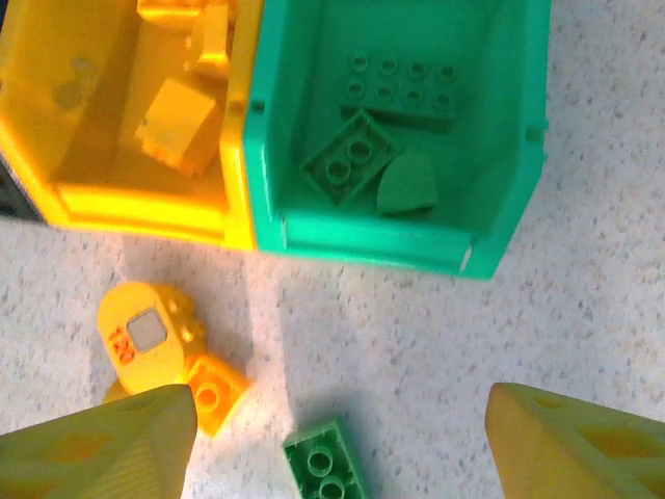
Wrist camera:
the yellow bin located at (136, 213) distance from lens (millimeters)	214
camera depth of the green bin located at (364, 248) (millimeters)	204
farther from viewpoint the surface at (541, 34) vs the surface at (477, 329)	surface at (477, 329)
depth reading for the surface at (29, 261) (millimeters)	261
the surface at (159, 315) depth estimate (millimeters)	217
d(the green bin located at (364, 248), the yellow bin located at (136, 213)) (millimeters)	121
